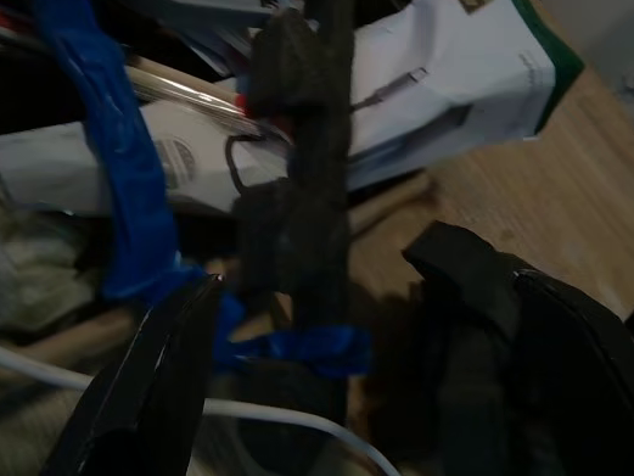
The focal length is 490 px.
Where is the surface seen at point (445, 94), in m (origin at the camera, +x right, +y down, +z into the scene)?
(0.050, -0.056, 0.187)

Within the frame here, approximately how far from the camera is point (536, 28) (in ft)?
0.654

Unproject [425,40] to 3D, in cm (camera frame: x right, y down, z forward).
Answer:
(4.3, -7.9, 19.2)

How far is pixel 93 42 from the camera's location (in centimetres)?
13.4

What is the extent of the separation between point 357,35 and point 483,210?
0.527 ft

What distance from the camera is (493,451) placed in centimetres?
16.0

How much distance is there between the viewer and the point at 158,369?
0.074 metres

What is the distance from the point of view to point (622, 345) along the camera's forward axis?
77mm

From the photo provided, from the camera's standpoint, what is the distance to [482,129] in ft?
0.691

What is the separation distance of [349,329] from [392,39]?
120 millimetres

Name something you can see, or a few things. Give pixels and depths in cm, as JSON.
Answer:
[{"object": "foam strip", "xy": [304, 174], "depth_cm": 15.7}]

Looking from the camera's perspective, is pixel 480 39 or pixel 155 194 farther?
pixel 480 39

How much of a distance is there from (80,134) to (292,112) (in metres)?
0.065

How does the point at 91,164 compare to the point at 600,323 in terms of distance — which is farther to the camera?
the point at 91,164

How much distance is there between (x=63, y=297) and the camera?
15.0 cm

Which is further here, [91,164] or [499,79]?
[499,79]

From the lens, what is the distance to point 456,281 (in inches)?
6.83

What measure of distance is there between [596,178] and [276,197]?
333 millimetres
